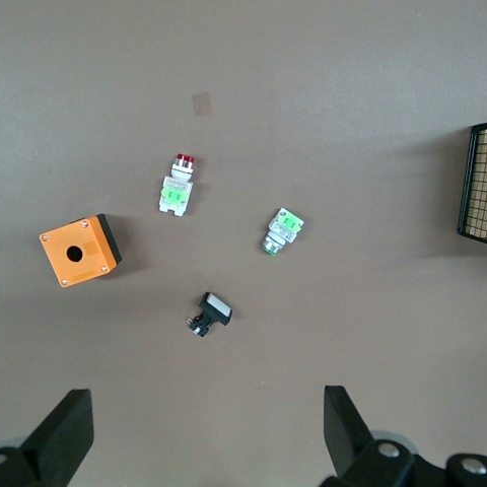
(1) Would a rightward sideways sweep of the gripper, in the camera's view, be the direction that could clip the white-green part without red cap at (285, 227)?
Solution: Yes
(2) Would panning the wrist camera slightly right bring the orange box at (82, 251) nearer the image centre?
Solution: No
